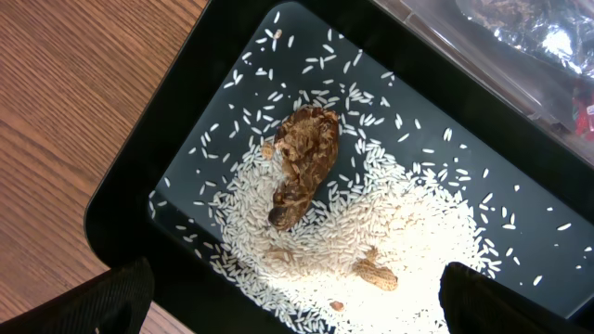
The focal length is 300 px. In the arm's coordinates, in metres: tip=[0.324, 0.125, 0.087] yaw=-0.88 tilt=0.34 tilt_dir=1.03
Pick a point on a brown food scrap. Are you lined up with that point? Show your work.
Brown food scrap: at (306, 139)
Spot straight below the gripper: (313, 205)
Gap right in the image ~ -0.003 m
Gap up in the image ~ 0.040 m
Image right, in the arm's axes = (cos(yaw), sin(yaw)) = (cos(-0.88), sin(-0.88)) = (0.637, -0.771)
Image up, in the arm's axes = (-sin(yaw), cos(yaw)) = (0.771, 0.637)
Move = gap right * image right + gap up * image up = -0.003 * (0.637, -0.771) + 0.040 * (0.771, 0.637) = (0.029, 0.028) m
Target = tip + move = (0.324, 0.125) + (0.029, 0.028) = (0.353, 0.153) m
Length of the move = sqrt(0.029**2 + 0.028**2) = 0.040 m
Lined up (within 0.02 m)? 0.040 >= 0.02, so no
